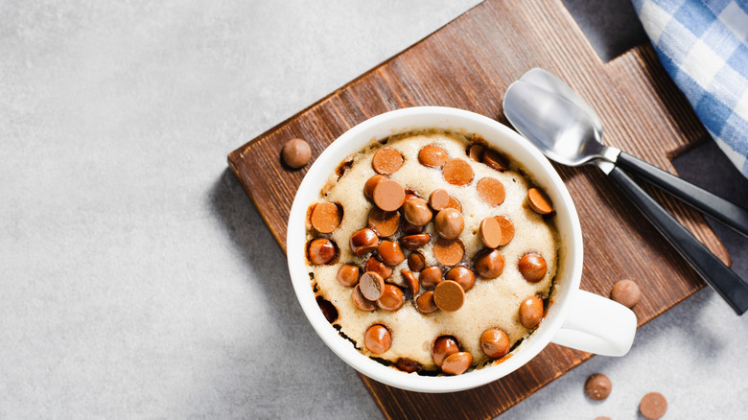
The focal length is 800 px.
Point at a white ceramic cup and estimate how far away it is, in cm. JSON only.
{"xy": [568, 305], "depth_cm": 27.5}
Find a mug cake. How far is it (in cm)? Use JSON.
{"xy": [432, 252], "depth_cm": 28.2}
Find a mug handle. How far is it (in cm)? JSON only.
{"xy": [597, 326], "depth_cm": 28.2}
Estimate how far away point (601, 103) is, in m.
0.345
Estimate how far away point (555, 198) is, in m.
0.282
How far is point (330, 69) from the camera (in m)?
0.382
